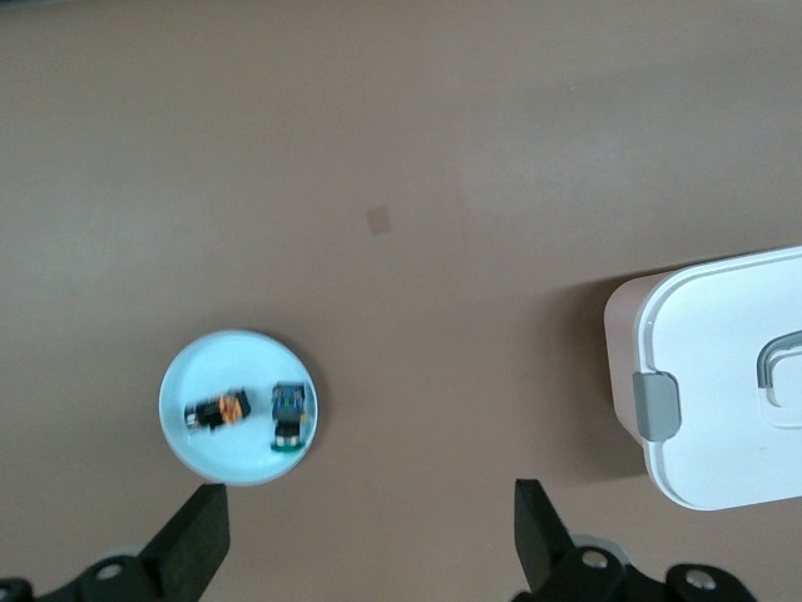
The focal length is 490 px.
**Question:** Out of the large white rounded-rectangular box at <706, 337> and the light blue plate at <227, 360>, which one is the farther away?
**Answer:** The light blue plate.

**Question:** For a two-finger grasp, how wide is the light blue plate at <227, 360>? (in centimetres)
**Answer:** About 18.6 cm.

**Question:** What is the distance between the light blue plate at <227, 360> and the large white rounded-rectangular box at <706, 337>, measured point to point? (in centimetres)
**Answer:** About 50.3 cm.

